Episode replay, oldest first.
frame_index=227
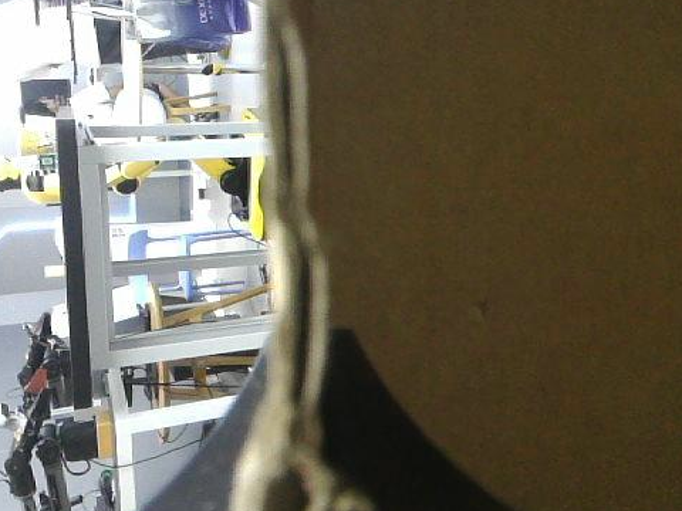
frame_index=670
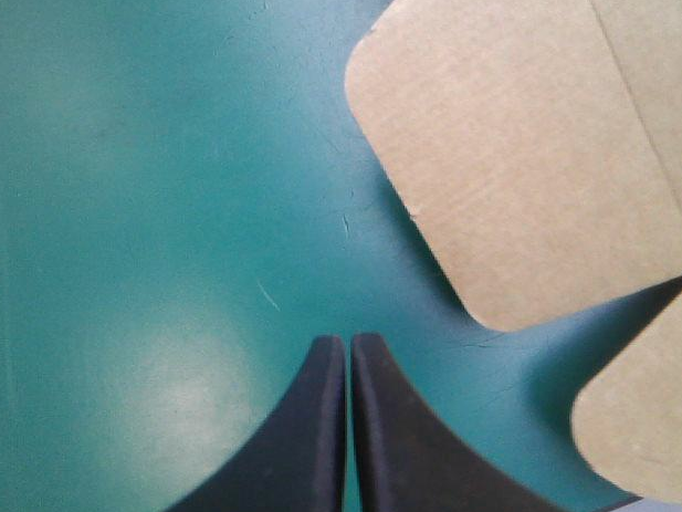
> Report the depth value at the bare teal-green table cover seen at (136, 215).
Depth: 289 millimeters.
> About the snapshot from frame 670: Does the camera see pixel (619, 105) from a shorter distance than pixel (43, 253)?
yes
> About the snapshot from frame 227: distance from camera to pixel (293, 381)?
That's 98 millimeters.
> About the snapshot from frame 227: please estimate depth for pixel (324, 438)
Roughly 85 millimeters.
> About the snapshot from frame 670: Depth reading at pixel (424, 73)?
Depth: 201 millimeters.
